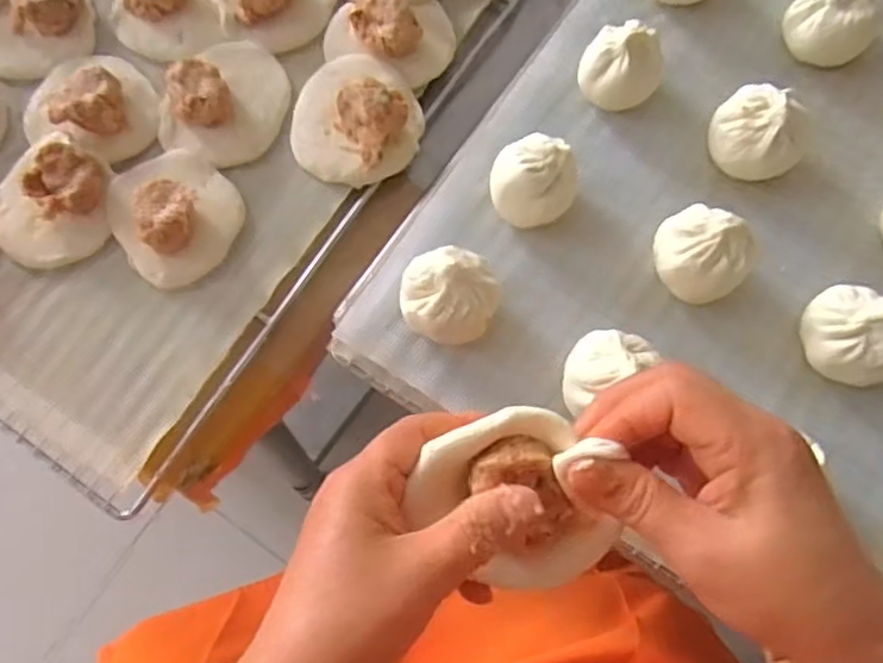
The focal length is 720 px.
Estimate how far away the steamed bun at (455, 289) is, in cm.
41.3
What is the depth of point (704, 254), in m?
0.396
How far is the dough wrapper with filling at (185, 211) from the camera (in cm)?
46.0
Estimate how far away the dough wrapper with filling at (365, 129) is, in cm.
47.6
